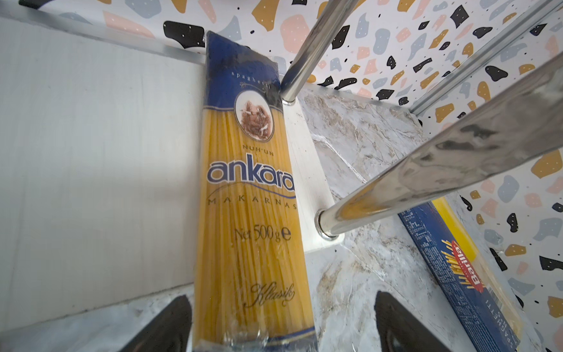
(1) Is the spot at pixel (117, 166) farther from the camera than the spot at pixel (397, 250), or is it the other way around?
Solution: Of the spot at pixel (117, 166) and the spot at pixel (397, 250), the one sitting further away is the spot at pixel (397, 250).
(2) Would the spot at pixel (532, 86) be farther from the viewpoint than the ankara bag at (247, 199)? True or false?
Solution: False.
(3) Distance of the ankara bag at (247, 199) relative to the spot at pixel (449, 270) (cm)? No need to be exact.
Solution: Straight-line distance, the spot at pixel (449, 270) to the ankara bag at (247, 199): 37 centimetres.
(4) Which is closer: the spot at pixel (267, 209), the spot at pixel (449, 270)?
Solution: Between the spot at pixel (267, 209) and the spot at pixel (449, 270), the one more in the foreground is the spot at pixel (267, 209).
